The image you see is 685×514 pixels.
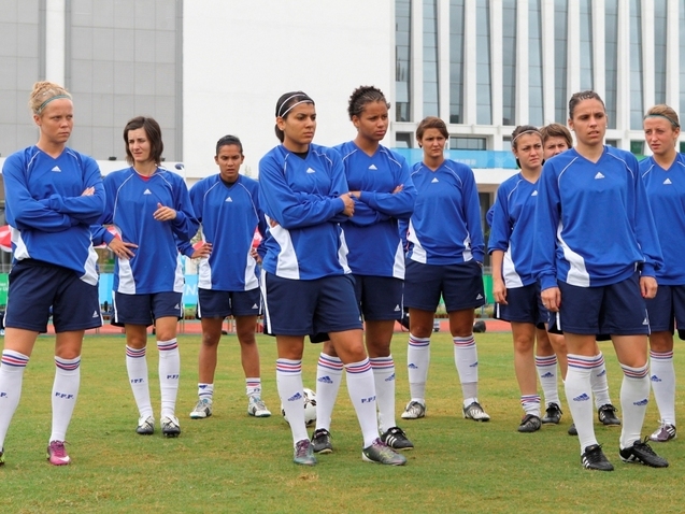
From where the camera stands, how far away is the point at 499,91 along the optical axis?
60.9m

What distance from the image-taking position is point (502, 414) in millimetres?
9430

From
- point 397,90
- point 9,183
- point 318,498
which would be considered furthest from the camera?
point 397,90

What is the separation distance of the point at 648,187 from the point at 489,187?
49197 mm

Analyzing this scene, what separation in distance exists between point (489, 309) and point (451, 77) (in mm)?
27814

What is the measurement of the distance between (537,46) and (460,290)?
180 ft

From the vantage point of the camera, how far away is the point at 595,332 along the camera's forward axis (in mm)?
6422

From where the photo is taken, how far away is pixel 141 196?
333 inches

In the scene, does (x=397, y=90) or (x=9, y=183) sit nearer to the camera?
(x=9, y=183)

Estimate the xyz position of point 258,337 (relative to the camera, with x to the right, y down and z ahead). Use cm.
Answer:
(-177, 169, 2253)

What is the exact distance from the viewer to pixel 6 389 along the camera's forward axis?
672cm

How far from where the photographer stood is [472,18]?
60219 mm

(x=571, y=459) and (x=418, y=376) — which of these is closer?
(x=571, y=459)

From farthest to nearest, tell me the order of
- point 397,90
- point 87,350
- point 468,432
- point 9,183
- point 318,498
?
1. point 397,90
2. point 87,350
3. point 468,432
4. point 9,183
5. point 318,498

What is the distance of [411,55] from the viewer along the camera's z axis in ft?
197

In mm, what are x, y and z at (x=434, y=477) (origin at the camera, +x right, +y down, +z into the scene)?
(537, 1283, 6199)

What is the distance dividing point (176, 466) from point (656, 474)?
2.90m

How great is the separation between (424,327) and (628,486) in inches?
143

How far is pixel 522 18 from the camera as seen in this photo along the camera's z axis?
199ft

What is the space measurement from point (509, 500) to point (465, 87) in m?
56.3

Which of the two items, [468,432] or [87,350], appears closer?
[468,432]

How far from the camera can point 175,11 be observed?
53.1m

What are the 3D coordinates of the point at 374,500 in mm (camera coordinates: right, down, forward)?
(168, 1270, 5570)
